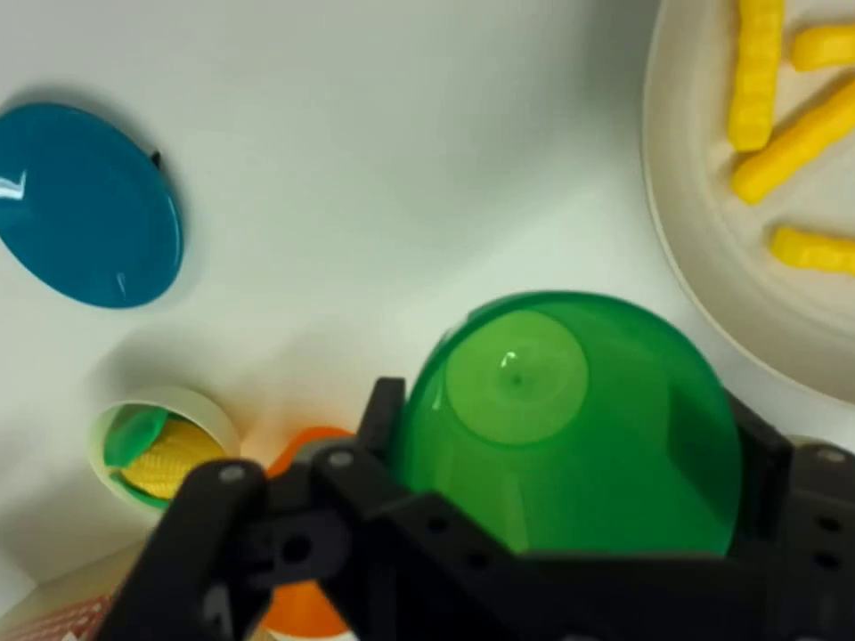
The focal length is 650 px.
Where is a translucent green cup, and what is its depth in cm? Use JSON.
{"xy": [580, 427], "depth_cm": 16.4}
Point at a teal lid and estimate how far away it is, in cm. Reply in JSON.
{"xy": [82, 205], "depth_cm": 29.9}
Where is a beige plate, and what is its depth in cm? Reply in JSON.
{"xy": [696, 223], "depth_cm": 24.9}
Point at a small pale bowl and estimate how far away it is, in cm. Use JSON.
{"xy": [201, 404], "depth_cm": 33.0}
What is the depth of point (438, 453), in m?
0.16
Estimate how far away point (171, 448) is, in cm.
31.3
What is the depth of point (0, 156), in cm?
29.1
